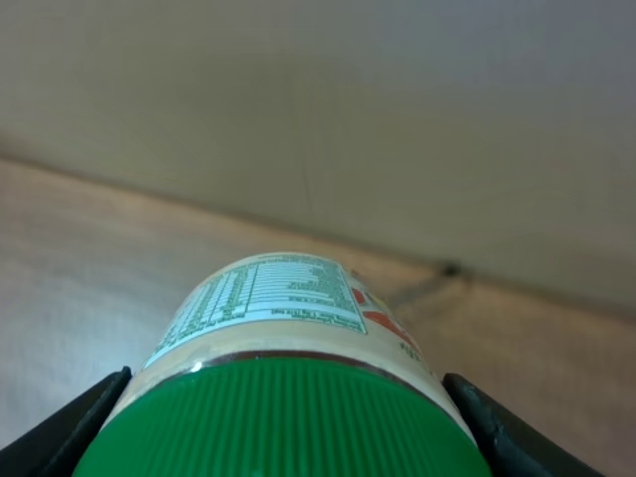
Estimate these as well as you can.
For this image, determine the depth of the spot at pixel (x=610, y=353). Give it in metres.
0.275
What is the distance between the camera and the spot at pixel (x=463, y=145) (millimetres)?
222
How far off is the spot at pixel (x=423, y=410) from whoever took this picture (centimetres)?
6.7
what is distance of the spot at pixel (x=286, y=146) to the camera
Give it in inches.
10.6
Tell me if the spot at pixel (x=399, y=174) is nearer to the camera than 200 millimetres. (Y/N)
N
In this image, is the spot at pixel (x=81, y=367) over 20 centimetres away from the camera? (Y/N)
Y
